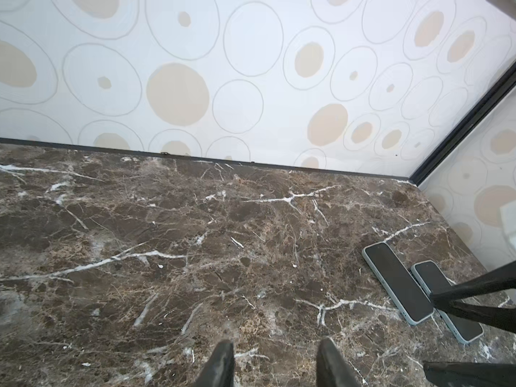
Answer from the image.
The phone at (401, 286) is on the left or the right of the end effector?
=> right
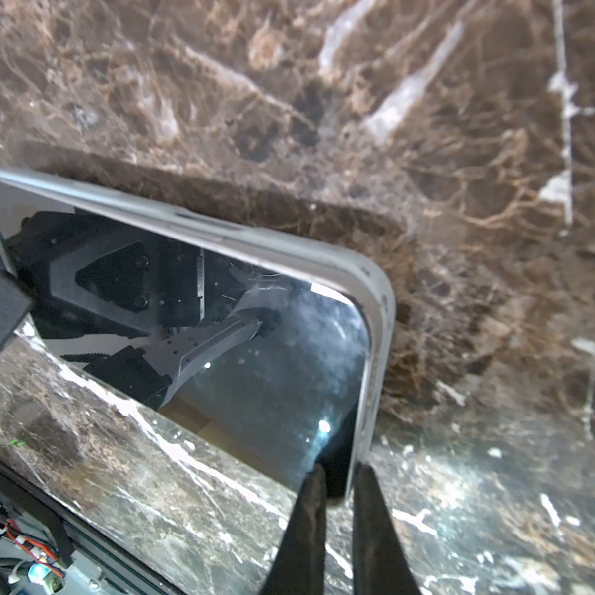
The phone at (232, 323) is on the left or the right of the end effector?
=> left
